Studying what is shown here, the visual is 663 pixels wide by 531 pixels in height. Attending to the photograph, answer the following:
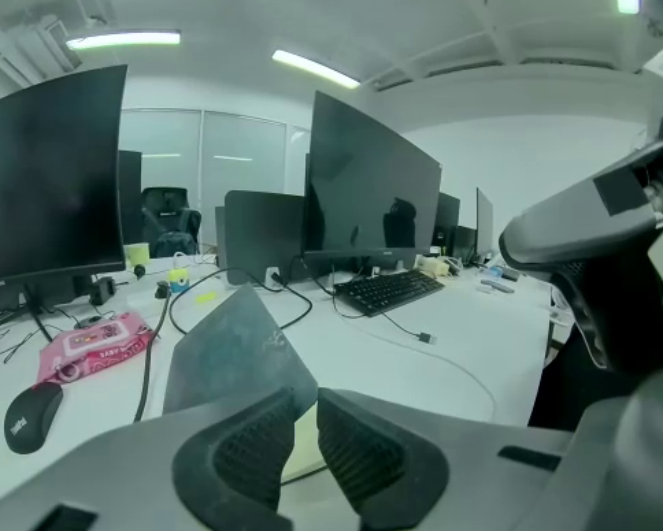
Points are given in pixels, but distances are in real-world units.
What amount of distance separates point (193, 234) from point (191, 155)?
1715mm

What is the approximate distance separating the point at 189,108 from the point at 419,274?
334.1 cm

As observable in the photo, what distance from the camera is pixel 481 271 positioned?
1061 mm

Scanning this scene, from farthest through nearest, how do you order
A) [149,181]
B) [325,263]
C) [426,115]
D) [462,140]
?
[426,115], [462,140], [149,181], [325,263]

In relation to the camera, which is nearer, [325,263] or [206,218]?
[325,263]

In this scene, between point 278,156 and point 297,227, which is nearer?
point 297,227

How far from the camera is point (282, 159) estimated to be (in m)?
3.019

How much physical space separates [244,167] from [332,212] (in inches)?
112.38

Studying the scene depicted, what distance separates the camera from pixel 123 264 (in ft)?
0.859

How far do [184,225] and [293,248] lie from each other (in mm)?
1144

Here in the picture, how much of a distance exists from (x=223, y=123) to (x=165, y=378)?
3.337m

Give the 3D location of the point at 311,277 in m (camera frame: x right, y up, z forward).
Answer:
(-0.061, -0.035, 0.637)

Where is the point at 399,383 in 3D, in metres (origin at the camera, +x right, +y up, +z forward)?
(0.092, -0.153, 0.243)

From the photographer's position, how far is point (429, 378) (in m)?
0.255

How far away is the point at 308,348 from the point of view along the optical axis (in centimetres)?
30.5

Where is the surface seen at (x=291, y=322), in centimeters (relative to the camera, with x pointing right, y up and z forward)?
(-7.6, -10.8, 38.0)

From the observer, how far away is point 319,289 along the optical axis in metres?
0.577

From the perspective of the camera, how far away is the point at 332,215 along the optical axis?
0.486 meters

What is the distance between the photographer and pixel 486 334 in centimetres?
39.0

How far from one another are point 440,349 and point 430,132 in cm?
381.1

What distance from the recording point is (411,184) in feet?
2.201

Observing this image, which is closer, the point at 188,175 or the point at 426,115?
the point at 188,175

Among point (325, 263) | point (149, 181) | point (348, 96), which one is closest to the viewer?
point (325, 263)
